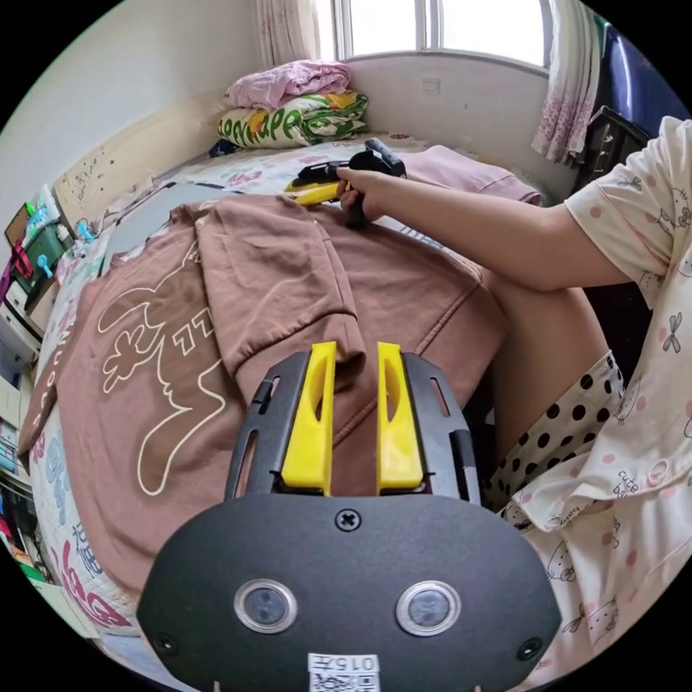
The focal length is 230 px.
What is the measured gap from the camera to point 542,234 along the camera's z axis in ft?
0.589

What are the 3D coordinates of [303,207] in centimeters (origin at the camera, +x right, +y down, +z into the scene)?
(-9.0, -28.7, 42.3)

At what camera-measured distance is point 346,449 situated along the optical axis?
189 mm

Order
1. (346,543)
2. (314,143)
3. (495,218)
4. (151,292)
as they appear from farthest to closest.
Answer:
1. (314,143)
2. (151,292)
3. (495,218)
4. (346,543)

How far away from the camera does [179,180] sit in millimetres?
1026

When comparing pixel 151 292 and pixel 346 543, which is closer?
pixel 346 543

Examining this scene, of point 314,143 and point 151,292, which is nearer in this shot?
point 151,292

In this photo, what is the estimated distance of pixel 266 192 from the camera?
562mm

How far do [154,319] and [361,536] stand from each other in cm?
41.3

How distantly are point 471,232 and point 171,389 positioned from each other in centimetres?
41.6

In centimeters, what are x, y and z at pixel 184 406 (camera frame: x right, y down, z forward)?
(-18.4, 6.9, 22.0)

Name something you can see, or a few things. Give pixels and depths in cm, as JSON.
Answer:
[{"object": "folded sleeve", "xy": [286, 283], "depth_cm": 30.1}]

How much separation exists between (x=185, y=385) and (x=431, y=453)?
27.6 centimetres

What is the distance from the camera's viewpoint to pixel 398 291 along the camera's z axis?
283mm

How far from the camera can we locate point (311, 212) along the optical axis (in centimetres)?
42.3

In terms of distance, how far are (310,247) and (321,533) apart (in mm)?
352

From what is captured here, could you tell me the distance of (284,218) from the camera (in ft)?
1.290

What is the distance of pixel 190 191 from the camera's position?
0.716 metres
